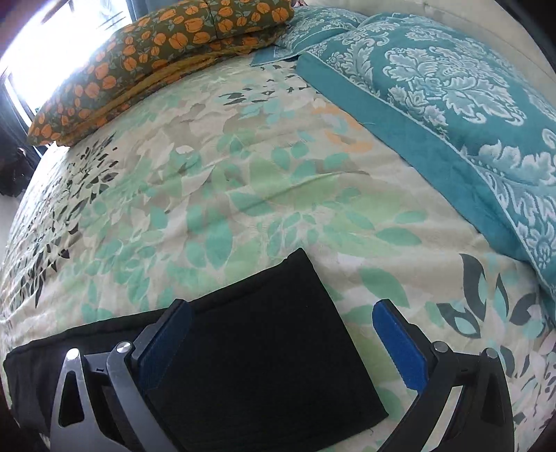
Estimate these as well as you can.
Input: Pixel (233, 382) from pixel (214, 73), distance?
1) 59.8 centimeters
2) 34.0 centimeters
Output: 1) 59.8 centimeters
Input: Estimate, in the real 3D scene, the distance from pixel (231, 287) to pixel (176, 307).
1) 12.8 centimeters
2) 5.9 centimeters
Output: 2) 5.9 centimeters
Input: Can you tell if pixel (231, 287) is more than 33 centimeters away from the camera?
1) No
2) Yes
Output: 1) No
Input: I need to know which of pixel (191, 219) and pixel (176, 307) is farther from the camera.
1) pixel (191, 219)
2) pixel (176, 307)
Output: 1) pixel (191, 219)
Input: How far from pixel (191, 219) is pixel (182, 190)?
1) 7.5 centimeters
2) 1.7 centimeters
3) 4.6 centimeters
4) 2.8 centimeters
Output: 3) 4.6 centimeters
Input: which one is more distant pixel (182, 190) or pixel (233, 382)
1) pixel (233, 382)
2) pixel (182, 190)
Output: 2) pixel (182, 190)
